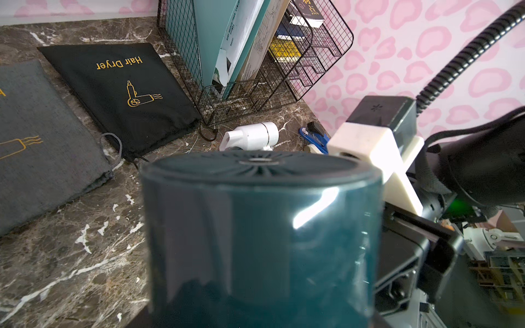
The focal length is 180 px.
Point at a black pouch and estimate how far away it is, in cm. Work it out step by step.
Pixel: (132, 96)
Edges: (87, 110), (158, 56)
Span in pixels = √((158 - 87)² + (110 - 56)²) = 89 px
Actual span ≈ 20.3 cm
Distance = focal length · actual span / span in pixels = 180 · 20.3 / 89 = 41.1 cm
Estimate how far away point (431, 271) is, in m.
0.126
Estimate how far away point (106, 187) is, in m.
0.329
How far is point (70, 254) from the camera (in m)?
0.279
